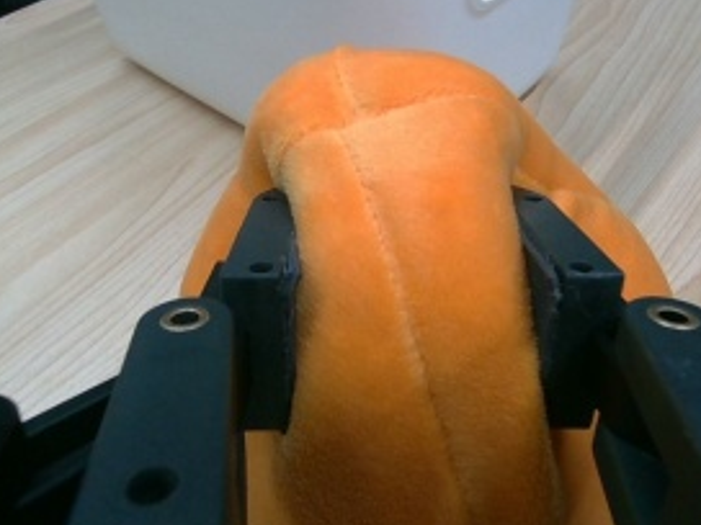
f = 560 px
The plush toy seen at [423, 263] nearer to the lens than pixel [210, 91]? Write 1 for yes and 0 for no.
1

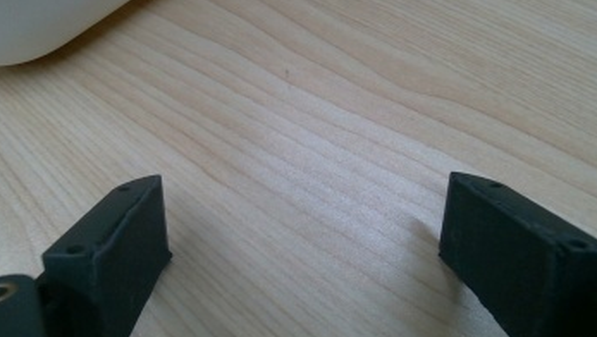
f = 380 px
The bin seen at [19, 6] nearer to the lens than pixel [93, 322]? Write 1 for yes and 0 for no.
0

